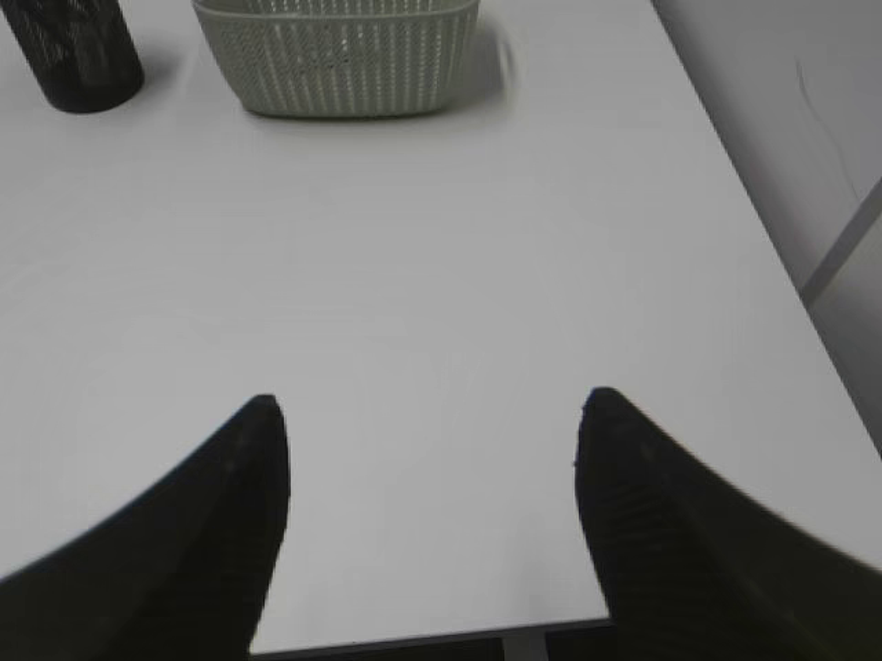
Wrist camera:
Would the hand remain short of the basket @ x=295, y=58 following a 20 cm forward move along its axis? (yes/no)
Answer: yes
State whether the basket @ x=295, y=58 appears left or right of the gripper.
Answer: left
In the wrist camera's image, what's the vertical gap between the basket @ x=295, y=58 and the gripper's pointing direction (centimetres)? Round it. Number only. Count down as positive.
Answer: -4
